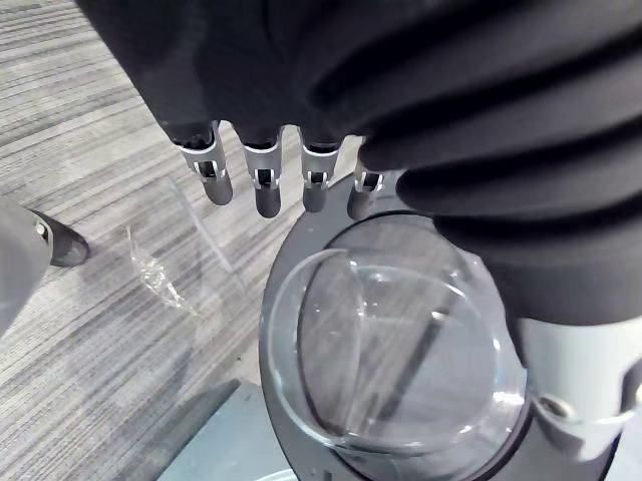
Q: Depth comparison between the surface at [496, 255] and the surface at [163, 402]: which is farther?
A: the surface at [163, 402]
Q: Give the depth of the surface at [52, 100] relative to the camera.
A: roughly 0.518m
Q: depth of the surface at [565, 407]
A: roughly 0.111m
Q: Say how far the surface at [124, 465] is from the surface at [132, 171].
A: roughly 0.566m
Q: Compute the norm of the vector from the surface at [496, 255] to the surface at [52, 100].
A: roughly 0.730m
Q: the depth at the surface at [132, 171]?
A: roughly 0.600m
